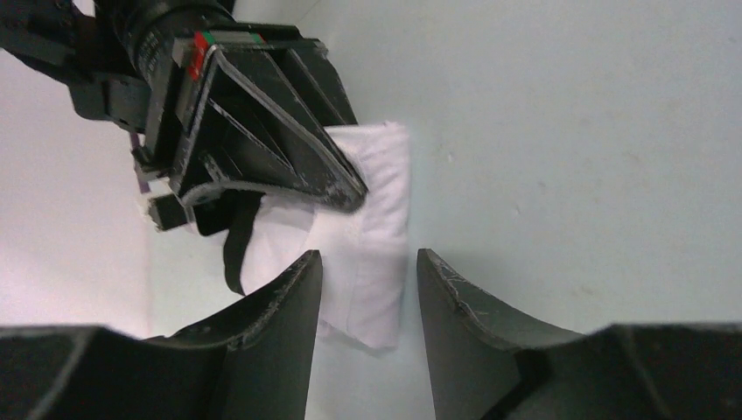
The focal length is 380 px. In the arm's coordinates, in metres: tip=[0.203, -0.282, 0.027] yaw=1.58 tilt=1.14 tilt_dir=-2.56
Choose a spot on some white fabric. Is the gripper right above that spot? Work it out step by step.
White fabric: pixel (359, 240)
Spot straight below the gripper: (391, 256)
Gap right in the image ~ -0.008 m
Gap up in the image ~ 0.007 m
Image right, in the arm's axes = (cos(yaw), sin(yaw)) = (cos(1.58), sin(1.58)) = (-0.009, 1.000)
Image up, in the arm's axes = (-sin(yaw), cos(yaw)) = (-1.000, -0.009)
Move = gap right * image right + gap up * image up = -0.008 * (-0.009, 1.000) + 0.007 * (-1.000, -0.009) = (-0.007, -0.008) m
New position = tip + move = (0.203, -0.282) + (-0.007, -0.008) = (0.196, -0.290) m
Length of the move = sqrt((-0.007)**2 + (-0.008)**2) = 0.011 m
Lined up (within 0.02 m)? 0.011 < 0.02, so yes
